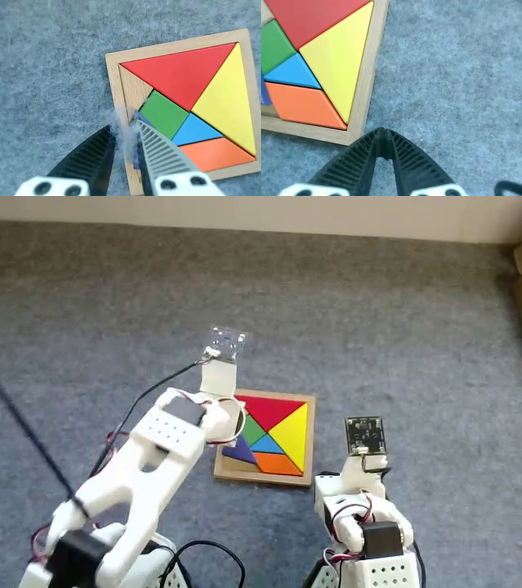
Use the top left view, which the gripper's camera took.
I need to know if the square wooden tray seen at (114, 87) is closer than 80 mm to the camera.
no
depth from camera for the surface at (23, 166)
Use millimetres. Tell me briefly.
Looks like 154 mm.
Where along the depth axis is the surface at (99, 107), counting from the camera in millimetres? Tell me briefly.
Roughly 157 mm.
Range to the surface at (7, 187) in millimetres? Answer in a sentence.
It's 154 mm away.
